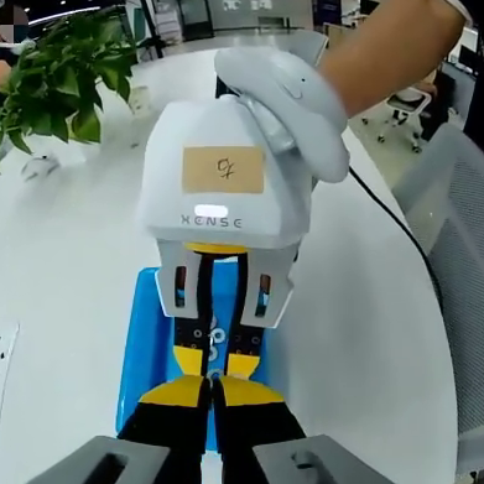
Input: Moving the blue container seen at x=150, y=365 so it sits at the tan label: farther from the camera, or closer to the camera?
Output: closer
Input: Relative position in the image: is the tan label right or left of the blue container seen at x=150, y=365?
Output: right
Input: Ignoring left and right, is the blue container seen at x=150, y=365 up or down from the tan label in the picture?
Output: down
